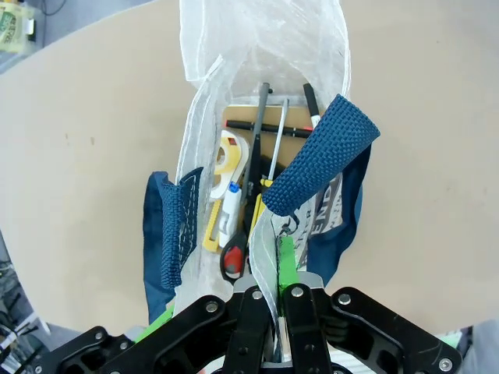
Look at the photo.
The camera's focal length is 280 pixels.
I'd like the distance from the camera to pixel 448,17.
23.3 cm
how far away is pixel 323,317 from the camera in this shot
9.1 cm
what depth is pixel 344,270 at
32.2 cm
